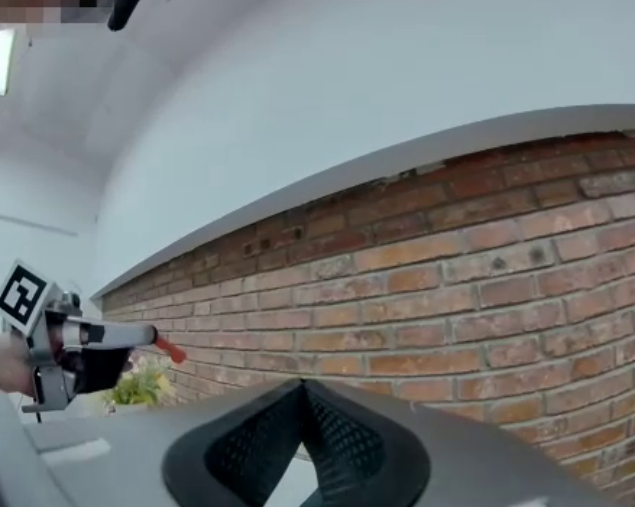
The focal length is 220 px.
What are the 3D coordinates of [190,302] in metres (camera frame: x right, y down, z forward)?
(-0.522, 0.195, 0.799)

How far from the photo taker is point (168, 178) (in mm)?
846

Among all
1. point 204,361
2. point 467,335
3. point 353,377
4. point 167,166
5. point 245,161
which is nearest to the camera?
point 467,335

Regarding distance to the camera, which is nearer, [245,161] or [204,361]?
[245,161]

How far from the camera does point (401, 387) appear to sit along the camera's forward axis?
15.52 inches

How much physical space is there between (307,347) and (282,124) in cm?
57.6

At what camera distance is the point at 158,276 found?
3.256 feet

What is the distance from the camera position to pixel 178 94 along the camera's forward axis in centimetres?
117.5

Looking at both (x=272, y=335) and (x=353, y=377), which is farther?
(x=272, y=335)

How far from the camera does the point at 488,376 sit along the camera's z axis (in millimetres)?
324

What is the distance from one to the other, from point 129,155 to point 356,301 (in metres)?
2.341

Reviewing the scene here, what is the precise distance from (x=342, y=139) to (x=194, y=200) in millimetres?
519

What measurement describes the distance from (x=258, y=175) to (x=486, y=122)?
49.6 cm

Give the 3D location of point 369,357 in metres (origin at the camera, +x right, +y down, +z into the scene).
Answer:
(0.117, 0.227, 0.442)

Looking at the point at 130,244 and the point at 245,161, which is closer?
the point at 245,161

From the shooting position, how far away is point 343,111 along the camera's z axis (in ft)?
1.459

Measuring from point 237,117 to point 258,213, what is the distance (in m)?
0.371

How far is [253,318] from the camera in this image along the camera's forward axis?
0.618 meters

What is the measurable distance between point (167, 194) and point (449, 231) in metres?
1.012

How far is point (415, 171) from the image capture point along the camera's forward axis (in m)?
0.486

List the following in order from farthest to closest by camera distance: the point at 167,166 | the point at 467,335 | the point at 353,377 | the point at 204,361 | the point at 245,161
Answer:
the point at 167,166 > the point at 204,361 > the point at 245,161 > the point at 353,377 > the point at 467,335

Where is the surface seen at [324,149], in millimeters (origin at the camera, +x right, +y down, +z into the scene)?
(16, -220, 445)

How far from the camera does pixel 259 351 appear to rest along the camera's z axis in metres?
0.582
